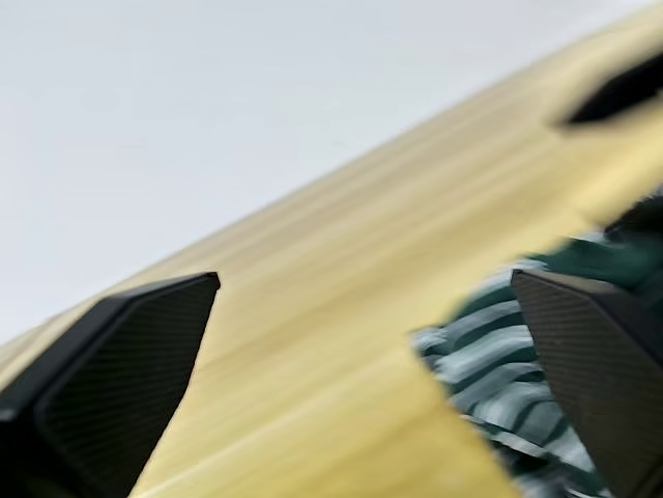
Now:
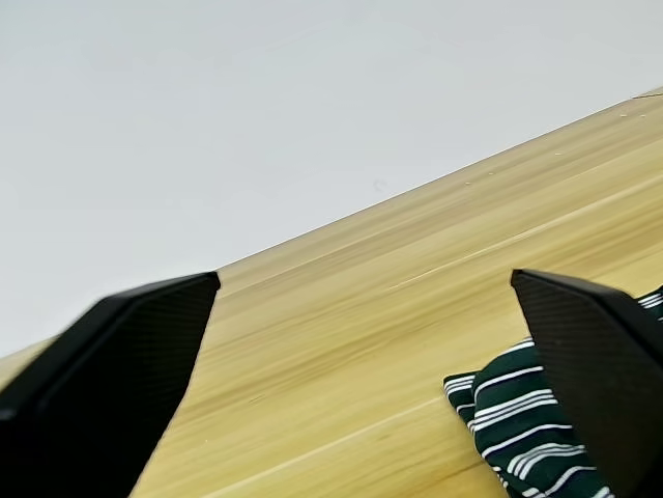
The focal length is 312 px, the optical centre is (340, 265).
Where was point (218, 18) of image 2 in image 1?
out of view
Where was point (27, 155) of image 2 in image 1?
out of view
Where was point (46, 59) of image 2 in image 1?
out of view
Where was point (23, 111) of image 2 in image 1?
out of view
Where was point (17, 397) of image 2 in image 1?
on the gripper
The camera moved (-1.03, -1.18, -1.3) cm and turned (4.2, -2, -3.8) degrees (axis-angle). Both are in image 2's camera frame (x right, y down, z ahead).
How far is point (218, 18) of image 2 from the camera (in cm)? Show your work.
In image 1: out of view, so can't triangulate
Estimated depth ≈ 59.1 cm
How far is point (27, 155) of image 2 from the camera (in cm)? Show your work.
In image 1: out of view, so can't triangulate
Estimated depth ≈ 60.6 cm
